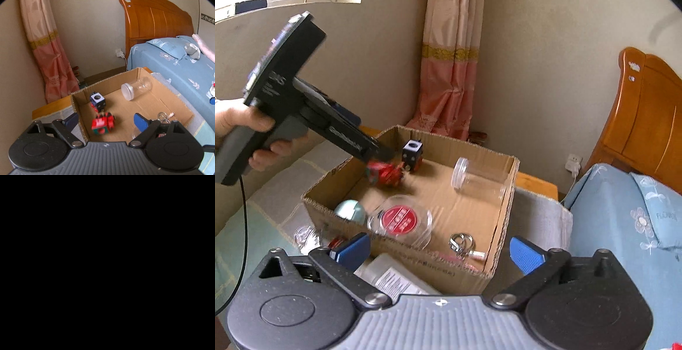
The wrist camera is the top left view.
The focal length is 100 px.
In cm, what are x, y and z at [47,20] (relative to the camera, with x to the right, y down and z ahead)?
(-37.0, -43.8, 42.8)

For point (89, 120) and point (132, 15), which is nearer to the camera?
point (89, 120)

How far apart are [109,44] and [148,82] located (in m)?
0.926

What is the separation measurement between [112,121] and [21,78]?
49.0 centimetres

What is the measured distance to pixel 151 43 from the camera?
0.924m

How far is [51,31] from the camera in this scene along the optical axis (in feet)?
1.649

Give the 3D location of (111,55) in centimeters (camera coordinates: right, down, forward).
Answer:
(5.9, -42.9, 118.4)

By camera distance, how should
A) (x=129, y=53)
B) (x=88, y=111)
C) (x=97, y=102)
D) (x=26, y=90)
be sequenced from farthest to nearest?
1. (x=129, y=53)
2. (x=26, y=90)
3. (x=88, y=111)
4. (x=97, y=102)

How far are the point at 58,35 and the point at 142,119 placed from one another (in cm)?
81.6

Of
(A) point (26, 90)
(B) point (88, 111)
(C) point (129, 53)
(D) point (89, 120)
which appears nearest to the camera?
(D) point (89, 120)

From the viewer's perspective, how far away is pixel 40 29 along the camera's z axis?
1.430 feet

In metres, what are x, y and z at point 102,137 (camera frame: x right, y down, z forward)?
(-0.011, 0.118, 0.231)

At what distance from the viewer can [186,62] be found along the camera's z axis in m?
0.686

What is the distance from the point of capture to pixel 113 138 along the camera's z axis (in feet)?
0.743

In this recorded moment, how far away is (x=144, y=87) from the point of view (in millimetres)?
344

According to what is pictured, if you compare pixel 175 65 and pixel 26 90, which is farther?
pixel 175 65

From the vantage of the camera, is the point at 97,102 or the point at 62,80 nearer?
the point at 97,102

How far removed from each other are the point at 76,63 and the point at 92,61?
18.4 cm

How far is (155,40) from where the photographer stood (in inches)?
34.93

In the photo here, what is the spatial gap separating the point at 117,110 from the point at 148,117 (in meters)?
0.093

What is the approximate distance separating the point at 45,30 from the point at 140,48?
84.1 centimetres

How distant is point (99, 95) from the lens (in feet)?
0.880

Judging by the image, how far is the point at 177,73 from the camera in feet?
1.931
